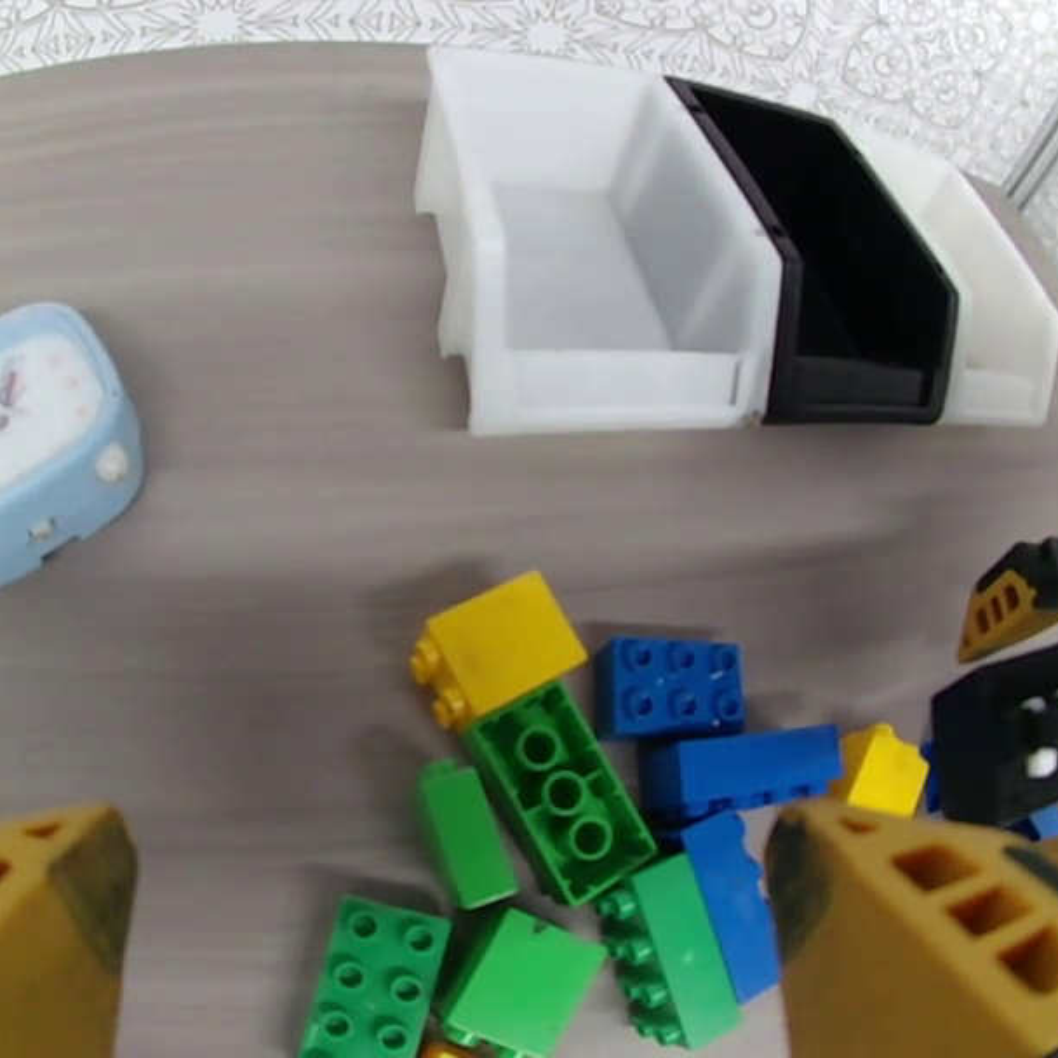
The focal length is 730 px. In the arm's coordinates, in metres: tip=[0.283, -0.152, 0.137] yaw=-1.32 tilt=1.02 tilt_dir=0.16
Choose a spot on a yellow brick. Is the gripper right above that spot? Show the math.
Yellow brick: pixel (498, 644)
Where the gripper would land: (374, 876)
Error right in the picture ~ 0.031 m
Error up in the picture ~ 0.066 m
Picture right, in the arm's axes = (cos(yaw), sin(yaw)) = (cos(-1.32), sin(-1.32)) = (0.248, -0.969)
Picture up, in the arm's axes = (-sin(yaw), cos(yaw)) = (0.969, 0.248)
Move = error right * picture right + error up * picture up = 0.031 * (0.248, -0.969) + 0.066 * (0.969, 0.248) = (0.072, -0.014) m
New position = tip + move = (0.283, -0.152) + (0.072, -0.014) = (0.355, -0.166) m
Length of the move = sqrt(0.072**2 + (-0.014)**2) = 0.073 m
Lined up (within 0.02 m)? 0.073 >= 0.02, so no
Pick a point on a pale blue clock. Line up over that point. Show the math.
Pale blue clock: pixel (16, 444)
Where the gripper would land: (374, 876)
Error right in the picture ~ -0.128 m
Error up in the picture ~ 0.120 m
Picture right, in the arm's axes = (cos(yaw), sin(yaw)) = (cos(-1.32), sin(-1.32)) = (0.248, -0.969)
Picture up, in the arm's axes = (-sin(yaw), cos(yaw)) = (0.969, 0.248)
Move = error right * picture right + error up * picture up = -0.128 * (0.248, -0.969) + 0.120 * (0.969, 0.248) = (0.085, 0.154) m
New position = tip + move = (0.283, -0.152) + (0.085, 0.154) = (0.368, 0.002) m
Length of the move = sqrt(0.085**2 + 0.154**2) = 0.176 m
Lined up already (within 0.02 m)? 0.176 >= 0.02, so no
